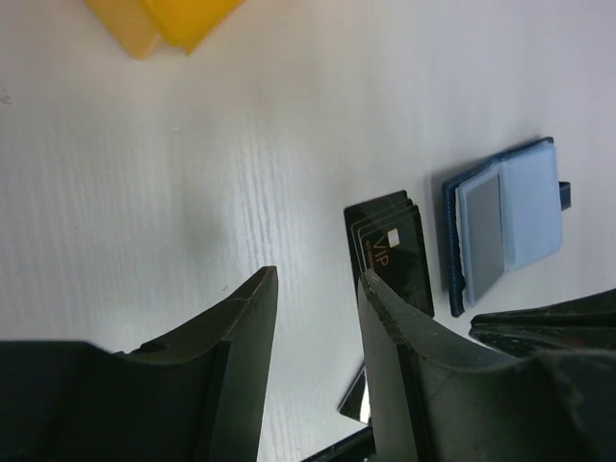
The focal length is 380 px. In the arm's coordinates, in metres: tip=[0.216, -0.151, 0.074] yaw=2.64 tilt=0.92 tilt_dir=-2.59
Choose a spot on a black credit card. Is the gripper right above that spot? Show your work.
Black credit card: at (383, 225)
Where the gripper would land: (253, 257)
Offset right in the image ≈ 0.089 m
Offset up in the image ≈ 0.012 m
Image right, in the arm's axes = (cos(yaw), sin(yaw)) = (cos(2.64), sin(2.64)) = (-0.877, 0.481)
Image up, in the arm's axes = (-sin(yaw), cos(yaw)) = (-0.481, -0.877)
Move = offset right * image right + offset up * image up = 0.089 * (-0.877, 0.481) + 0.012 * (-0.481, -0.877) = (-0.084, 0.032) m
New position = tip + move = (0.216, -0.151) + (-0.084, 0.032) = (0.132, -0.119) m
Length of the move = sqrt((-0.084)^2 + 0.032^2) = 0.090 m
Lined up (within 0.02 m)? 0.090 >= 0.02, so no
